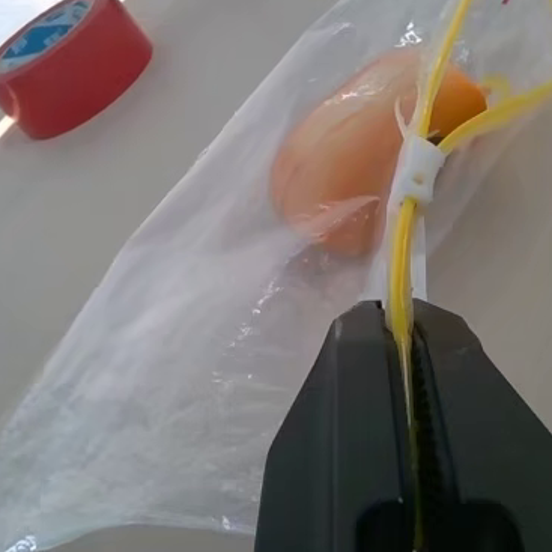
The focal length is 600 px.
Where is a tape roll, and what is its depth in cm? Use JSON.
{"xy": [59, 71], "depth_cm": 36.1}
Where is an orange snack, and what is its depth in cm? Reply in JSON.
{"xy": [334, 166], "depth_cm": 17.6}
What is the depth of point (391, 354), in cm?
7.8
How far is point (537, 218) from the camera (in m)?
0.171
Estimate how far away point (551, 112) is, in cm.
18.9
